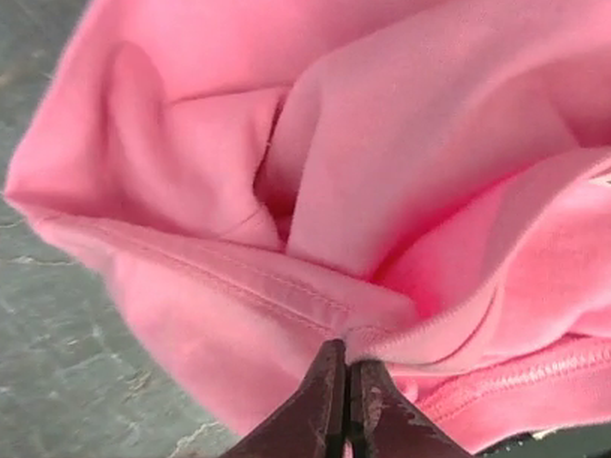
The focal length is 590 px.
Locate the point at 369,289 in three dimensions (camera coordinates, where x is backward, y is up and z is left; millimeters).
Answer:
(-154, -16, -17)

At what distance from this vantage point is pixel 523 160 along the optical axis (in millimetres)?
159

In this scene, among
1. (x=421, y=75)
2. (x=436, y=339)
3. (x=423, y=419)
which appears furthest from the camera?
(x=421, y=75)

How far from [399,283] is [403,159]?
3.5cm

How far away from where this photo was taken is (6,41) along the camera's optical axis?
203 millimetres

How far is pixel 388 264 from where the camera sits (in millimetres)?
168

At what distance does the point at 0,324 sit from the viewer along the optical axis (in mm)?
224

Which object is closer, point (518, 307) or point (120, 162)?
point (518, 307)

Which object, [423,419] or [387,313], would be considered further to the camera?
[387,313]

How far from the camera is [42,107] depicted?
0.200m

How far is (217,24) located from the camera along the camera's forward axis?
200 mm

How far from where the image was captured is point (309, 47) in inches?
7.98

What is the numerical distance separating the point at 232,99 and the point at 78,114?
0.051 m

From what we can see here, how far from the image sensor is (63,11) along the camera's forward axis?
0.201 meters

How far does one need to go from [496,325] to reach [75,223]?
0.123 metres

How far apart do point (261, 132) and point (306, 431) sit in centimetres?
12.0

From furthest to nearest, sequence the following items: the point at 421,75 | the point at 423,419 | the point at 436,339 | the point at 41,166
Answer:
the point at 41,166 → the point at 421,75 → the point at 436,339 → the point at 423,419

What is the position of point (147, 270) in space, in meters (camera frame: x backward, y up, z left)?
(-0.170, -0.012, 0.044)

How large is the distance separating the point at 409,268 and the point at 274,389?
0.052 meters

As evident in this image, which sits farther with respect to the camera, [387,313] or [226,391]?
[226,391]

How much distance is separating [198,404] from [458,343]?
0.136m

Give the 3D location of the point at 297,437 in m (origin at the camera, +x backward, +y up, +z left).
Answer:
(-0.085, -0.031, 0.001)

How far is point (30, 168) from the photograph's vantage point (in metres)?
0.199
